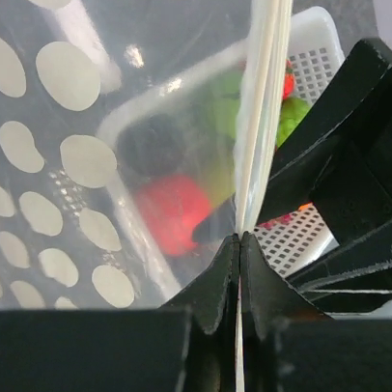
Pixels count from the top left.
Find the depth of the point at (372, 76). Report lengths in centimeters. Leave out the unit. 15.0
Find the distance between the point at (270, 309) and the camera. Report lengths in centimeters. Leave out the unit. 7.9
distance from camera to the point at (302, 79), in centimeters? Leave out the unit. 48.9
What is the distance between the camera and the point at (48, 303), in centimeters? Leave out the unit. 27.6
What is the direct line distance between the point at (114, 341) and the point at (372, 76), in centimeters? Leave out the unit. 15.4
Which object has the greater depth, the point at (263, 308) or the point at (120, 380)? point at (263, 308)
